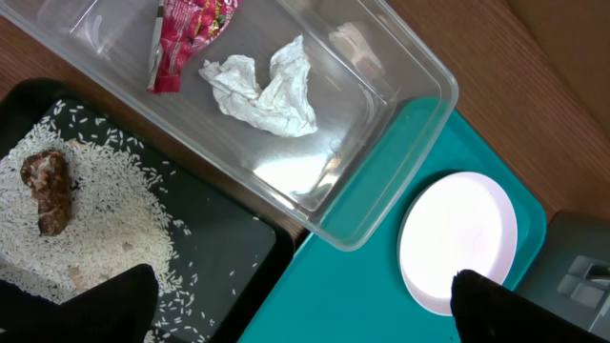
The range from the camera to the surface at (x=240, y=255) is 33 cm.
From the lens, the surface at (x=32, y=304) is about 28 cm away.
The distance between the lens and the surface at (x=374, y=153) is 35 cm.
